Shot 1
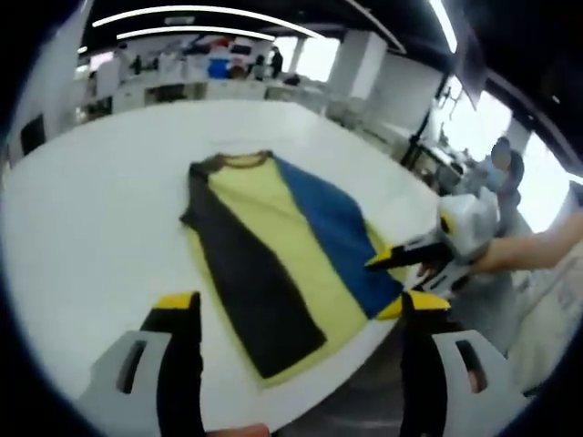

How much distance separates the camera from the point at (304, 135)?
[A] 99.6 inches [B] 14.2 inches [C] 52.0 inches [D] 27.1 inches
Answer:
D
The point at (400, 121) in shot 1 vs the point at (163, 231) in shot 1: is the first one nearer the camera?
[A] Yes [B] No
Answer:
B
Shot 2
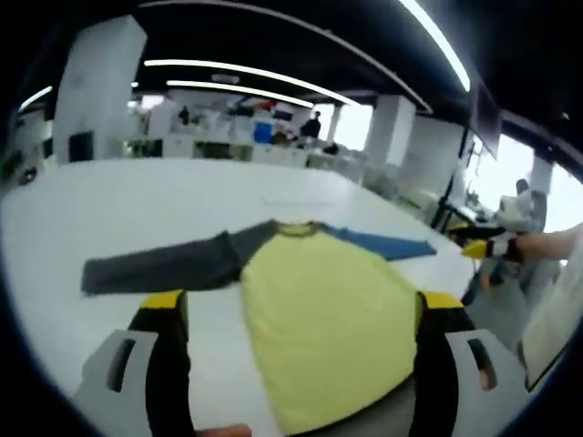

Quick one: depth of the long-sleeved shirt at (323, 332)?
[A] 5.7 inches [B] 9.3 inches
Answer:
B
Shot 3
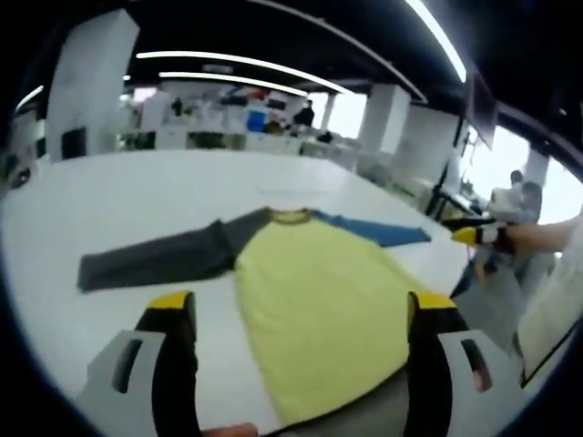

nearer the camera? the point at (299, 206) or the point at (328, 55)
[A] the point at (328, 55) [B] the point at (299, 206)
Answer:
B
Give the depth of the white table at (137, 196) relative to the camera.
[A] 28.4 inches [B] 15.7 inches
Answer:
B
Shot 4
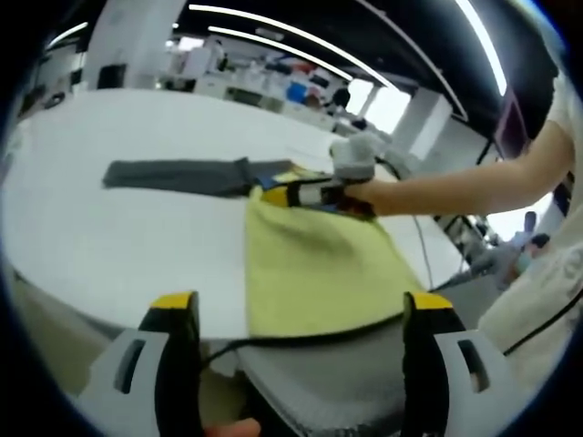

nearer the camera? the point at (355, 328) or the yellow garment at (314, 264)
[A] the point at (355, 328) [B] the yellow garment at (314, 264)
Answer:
A
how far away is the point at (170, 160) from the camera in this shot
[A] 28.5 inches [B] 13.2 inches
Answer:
B
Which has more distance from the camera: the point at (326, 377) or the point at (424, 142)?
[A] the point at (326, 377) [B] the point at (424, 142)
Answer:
B
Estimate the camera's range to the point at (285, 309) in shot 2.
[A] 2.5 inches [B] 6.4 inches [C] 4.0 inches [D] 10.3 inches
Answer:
D
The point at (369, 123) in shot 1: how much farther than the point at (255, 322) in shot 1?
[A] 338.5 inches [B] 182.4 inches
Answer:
B
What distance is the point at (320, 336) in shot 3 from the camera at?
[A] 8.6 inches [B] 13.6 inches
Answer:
A
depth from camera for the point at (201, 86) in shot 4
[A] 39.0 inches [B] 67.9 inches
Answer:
B
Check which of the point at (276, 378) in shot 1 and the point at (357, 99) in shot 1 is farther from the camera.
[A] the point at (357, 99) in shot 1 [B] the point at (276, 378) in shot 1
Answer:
A
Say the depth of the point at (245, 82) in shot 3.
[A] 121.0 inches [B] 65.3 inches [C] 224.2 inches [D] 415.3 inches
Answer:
C
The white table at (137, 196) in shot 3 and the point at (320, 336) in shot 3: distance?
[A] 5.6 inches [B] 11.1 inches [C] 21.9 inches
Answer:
C
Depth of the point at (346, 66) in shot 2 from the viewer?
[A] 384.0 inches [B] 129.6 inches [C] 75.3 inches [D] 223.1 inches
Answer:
B
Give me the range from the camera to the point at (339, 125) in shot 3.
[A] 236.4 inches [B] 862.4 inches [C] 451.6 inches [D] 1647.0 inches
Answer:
A
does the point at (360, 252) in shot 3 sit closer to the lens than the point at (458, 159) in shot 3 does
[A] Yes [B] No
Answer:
A
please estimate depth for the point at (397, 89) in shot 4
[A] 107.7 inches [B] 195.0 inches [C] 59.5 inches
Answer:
B
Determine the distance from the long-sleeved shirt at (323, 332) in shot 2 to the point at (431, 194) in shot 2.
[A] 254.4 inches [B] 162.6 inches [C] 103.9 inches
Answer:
C
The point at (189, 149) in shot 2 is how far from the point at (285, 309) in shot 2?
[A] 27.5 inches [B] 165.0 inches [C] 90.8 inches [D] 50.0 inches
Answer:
C
